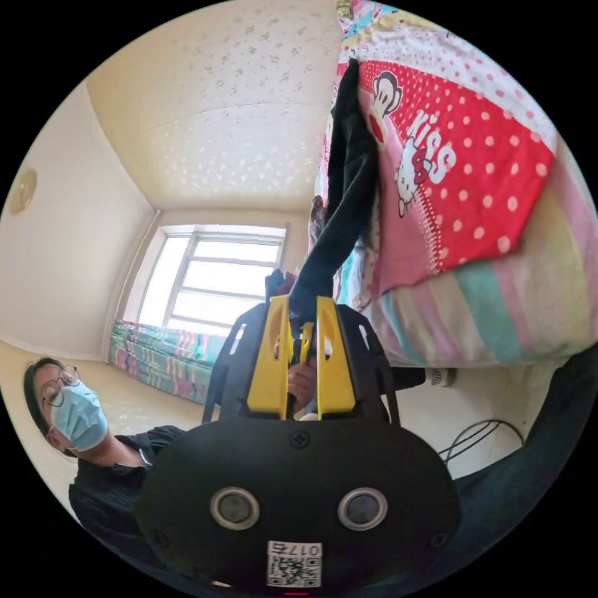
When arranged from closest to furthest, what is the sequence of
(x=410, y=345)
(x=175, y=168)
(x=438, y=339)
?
(x=438, y=339), (x=410, y=345), (x=175, y=168)

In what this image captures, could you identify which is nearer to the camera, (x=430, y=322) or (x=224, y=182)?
(x=430, y=322)

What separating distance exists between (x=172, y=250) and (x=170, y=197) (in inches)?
30.83

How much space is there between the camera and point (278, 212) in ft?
6.91

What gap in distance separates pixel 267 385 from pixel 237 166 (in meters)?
2.16

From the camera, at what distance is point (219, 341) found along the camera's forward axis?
5.119ft

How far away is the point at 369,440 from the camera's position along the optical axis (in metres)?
0.04

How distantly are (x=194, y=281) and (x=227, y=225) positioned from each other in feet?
2.74

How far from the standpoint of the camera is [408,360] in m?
0.18

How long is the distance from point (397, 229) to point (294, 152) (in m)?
1.79

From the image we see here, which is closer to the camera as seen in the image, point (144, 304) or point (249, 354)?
point (249, 354)

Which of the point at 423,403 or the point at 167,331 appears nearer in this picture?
the point at 423,403

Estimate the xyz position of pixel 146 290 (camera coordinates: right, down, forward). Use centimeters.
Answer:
(-218.1, -20.2, 192.7)

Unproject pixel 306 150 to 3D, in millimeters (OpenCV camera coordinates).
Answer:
(69, -1455, 1263)

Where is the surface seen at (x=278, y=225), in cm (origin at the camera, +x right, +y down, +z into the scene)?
(-25.4, -99.0, 205.0)

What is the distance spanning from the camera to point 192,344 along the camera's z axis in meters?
1.51

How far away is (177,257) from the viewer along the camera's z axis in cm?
210.8

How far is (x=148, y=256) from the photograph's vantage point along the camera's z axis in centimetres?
191.4

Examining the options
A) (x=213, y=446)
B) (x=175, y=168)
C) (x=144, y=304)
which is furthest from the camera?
(x=144, y=304)

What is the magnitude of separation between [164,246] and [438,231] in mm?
3137

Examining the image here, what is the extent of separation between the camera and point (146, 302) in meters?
1.89

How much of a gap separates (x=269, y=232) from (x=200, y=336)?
1500mm

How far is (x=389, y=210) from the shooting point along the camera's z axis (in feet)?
0.58
